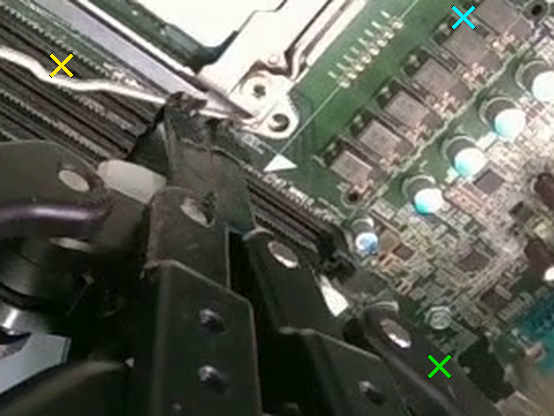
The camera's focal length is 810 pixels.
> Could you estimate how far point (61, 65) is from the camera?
200 millimetres
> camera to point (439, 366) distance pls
119 millimetres
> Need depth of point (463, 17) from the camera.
209 millimetres
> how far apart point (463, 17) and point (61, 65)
101 millimetres
